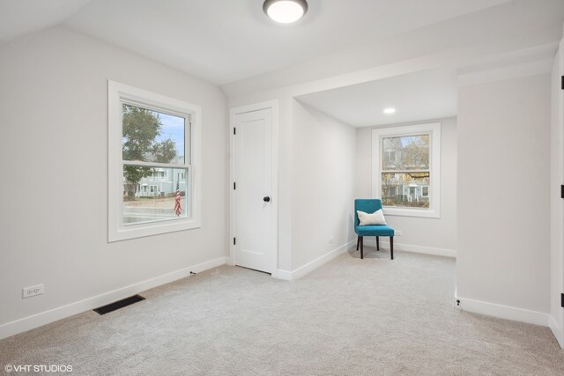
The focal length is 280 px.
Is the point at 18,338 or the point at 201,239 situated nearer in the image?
the point at 18,338

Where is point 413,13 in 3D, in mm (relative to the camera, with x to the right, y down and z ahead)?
(1040, -1378, 2189)

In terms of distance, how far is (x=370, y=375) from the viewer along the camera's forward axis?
5.59ft

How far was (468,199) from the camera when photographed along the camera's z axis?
8.47 ft

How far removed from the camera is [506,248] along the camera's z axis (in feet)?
7.95

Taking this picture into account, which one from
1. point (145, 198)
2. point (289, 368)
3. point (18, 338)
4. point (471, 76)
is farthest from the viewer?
point (145, 198)

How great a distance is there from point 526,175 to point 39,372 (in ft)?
12.6

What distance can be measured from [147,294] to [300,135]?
2.55 meters

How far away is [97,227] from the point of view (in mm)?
2639

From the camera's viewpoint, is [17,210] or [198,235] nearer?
[17,210]

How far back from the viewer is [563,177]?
77.6 inches

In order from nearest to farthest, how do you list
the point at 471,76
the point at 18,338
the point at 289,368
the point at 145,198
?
1. the point at 289,368
2. the point at 18,338
3. the point at 471,76
4. the point at 145,198

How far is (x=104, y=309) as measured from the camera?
2.57m

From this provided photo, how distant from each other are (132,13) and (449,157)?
464 centimetres

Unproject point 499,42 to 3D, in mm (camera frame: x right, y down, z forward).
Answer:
(1777, -1189, 2268)

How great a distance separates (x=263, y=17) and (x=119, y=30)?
1321 millimetres

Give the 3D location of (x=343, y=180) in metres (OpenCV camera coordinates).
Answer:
(1.07, -0.14, 4.85)

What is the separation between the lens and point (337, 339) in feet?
6.89

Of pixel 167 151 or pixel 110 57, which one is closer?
pixel 110 57

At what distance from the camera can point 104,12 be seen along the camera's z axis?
223 centimetres

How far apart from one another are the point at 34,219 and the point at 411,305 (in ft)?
11.2

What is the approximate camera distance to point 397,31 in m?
2.44

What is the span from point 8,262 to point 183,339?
1.47 m
